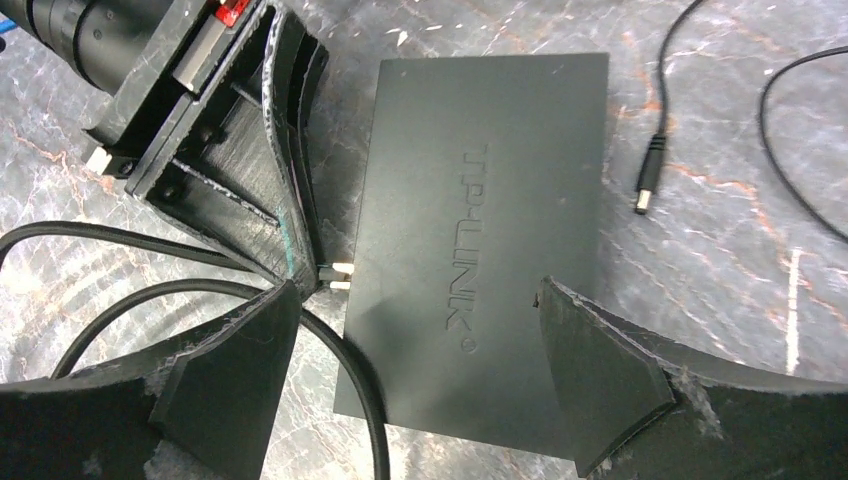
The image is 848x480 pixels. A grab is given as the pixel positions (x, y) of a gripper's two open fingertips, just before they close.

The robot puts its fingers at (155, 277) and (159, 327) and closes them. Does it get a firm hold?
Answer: Yes

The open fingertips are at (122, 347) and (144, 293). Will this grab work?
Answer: No

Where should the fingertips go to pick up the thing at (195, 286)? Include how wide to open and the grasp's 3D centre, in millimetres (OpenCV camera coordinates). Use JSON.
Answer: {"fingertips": [[162, 273], [173, 322]], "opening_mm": 28, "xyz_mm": [-138, 30, 233]}

